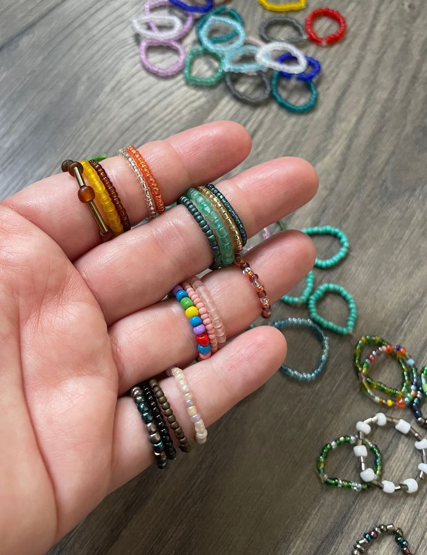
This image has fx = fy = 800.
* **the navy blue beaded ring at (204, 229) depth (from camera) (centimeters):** 19
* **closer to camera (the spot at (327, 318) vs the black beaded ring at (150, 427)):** black beaded ring at (150, 427)
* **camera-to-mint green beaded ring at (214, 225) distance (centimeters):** 19
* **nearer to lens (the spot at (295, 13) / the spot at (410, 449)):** spot at (410, 449)
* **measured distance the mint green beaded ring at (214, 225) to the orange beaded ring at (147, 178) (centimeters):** 2
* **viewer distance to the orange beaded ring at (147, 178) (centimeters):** 20
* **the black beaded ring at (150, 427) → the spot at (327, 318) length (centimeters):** 7
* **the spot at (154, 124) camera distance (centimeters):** 24
